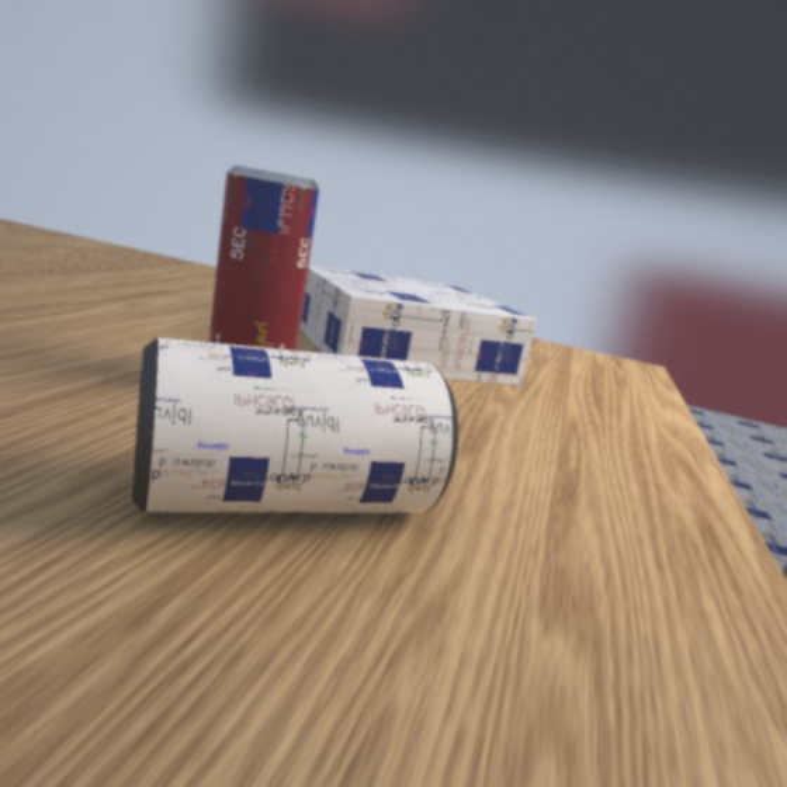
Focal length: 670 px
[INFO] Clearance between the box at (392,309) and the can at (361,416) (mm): 189
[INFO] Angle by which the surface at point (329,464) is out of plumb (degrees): 0
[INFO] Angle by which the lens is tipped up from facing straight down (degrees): 74
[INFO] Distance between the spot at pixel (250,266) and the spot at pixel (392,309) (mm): 160
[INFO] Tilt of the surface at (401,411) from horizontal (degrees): 51
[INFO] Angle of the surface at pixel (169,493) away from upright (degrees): 27
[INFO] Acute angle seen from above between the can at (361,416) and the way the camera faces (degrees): 68
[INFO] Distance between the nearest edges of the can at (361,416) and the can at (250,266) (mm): 90
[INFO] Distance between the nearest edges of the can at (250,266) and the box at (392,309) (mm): 80
